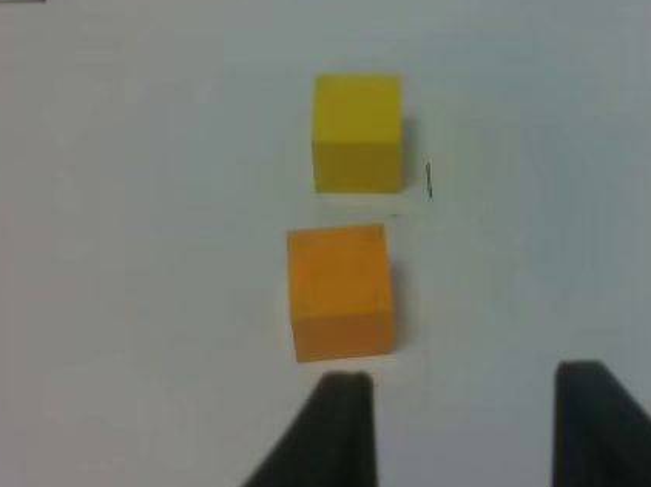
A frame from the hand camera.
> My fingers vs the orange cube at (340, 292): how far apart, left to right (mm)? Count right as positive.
-28
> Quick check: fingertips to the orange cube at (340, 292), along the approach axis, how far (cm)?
22
